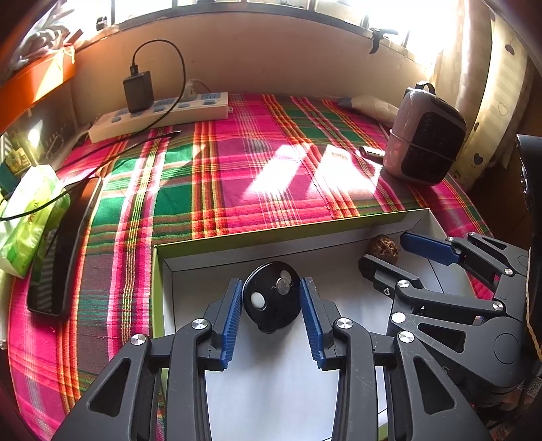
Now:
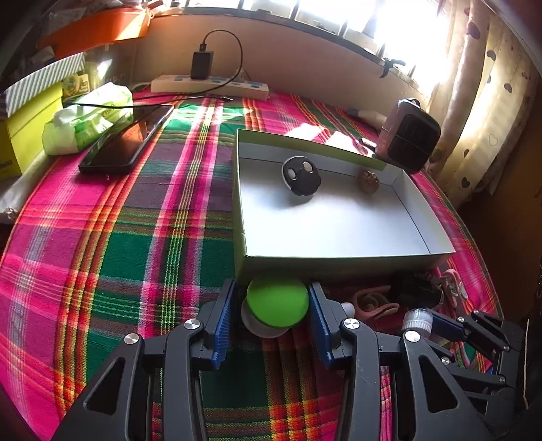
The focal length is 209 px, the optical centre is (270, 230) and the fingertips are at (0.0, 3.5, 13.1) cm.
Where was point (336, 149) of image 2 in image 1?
[329, 220]
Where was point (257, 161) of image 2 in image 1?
[203, 271]
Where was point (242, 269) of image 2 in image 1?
out of view
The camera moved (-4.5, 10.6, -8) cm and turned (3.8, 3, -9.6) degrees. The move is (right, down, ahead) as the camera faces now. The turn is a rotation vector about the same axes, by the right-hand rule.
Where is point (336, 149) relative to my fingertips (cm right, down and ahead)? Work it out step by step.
Same point in image 1: (329, 220)
Lens distortion: too large to triangulate
Estimated depth ≈ 22.4 cm
Right of the camera ≈ 7.7 cm
Down from the camera ≈ -9.5 cm
From the fingertips = (right, down, depth) - fingertips = (7.7, -9.5, 22.4) - (0.0, 3.5, 13.1) = (7.7, -13.0, 9.3) cm
Between the fingers? no
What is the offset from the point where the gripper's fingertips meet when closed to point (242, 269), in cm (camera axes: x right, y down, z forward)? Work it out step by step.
Same point in image 1: out of view, so can't triangulate
Estimated depth ≈ 11.2 cm
Right of the camera = (x - centre x) × depth / focal length = (242 - 270) × 11.2 / 209 = -1.5 cm
Down from the camera = (y - centre y) × depth / focal length = (269 - 230) × 11.2 / 209 = 2.1 cm
From the fingertips = (right, down, depth) - fingertips = (-1.5, 2.1, 11.2) - (0.0, 3.5, 13.1) = (-1.5, -1.4, -1.9) cm
Between the fingers? maybe
